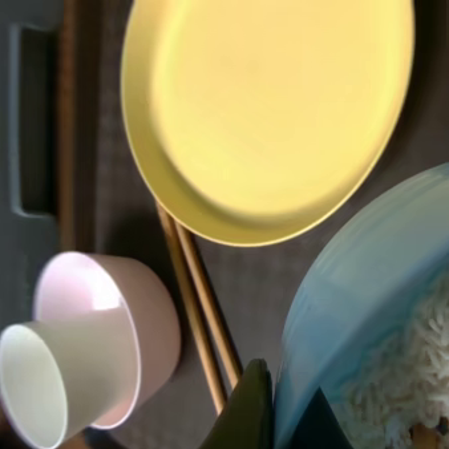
The small white cup seen at x=85, y=360 is approximately 125 mm in width.
